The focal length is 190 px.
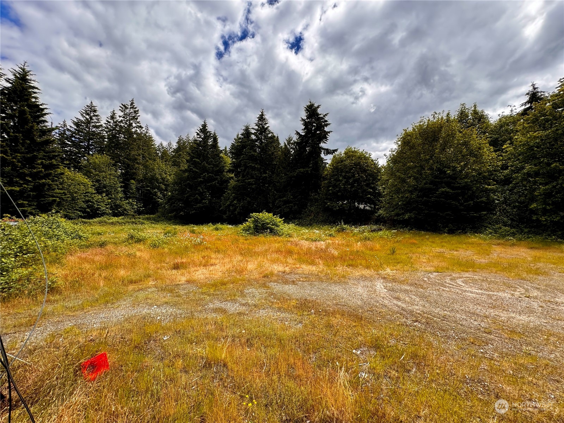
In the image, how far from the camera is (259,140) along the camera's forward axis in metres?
29.0

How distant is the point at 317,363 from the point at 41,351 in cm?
466

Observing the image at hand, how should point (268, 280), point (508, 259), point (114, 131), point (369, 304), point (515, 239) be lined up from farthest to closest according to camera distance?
1. point (114, 131)
2. point (515, 239)
3. point (508, 259)
4. point (268, 280)
5. point (369, 304)

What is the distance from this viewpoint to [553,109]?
15148 mm

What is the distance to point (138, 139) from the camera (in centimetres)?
4081

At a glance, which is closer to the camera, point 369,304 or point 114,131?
point 369,304

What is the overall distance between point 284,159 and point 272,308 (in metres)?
26.0

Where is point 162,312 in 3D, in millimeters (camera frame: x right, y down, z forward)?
(-3044, 2567, 4973)

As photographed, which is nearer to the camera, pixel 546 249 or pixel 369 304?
pixel 369 304

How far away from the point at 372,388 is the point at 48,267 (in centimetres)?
1089

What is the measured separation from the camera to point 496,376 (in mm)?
2973

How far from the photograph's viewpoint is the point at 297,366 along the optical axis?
3104 mm

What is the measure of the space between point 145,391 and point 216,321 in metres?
1.90

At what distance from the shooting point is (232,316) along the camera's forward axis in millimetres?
4762

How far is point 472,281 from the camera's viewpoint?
707 cm

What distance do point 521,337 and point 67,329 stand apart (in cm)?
928

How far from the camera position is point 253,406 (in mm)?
2492

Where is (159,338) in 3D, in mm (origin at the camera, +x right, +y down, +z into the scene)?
(-2428, 2519, 3863)

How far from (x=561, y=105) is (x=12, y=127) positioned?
4851 centimetres

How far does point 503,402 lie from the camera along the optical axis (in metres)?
2.56

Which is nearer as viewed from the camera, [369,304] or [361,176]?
[369,304]

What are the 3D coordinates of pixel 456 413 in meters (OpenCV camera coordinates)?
(2.15, 2.49, 2.40)

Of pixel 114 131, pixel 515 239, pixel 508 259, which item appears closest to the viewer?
pixel 508 259
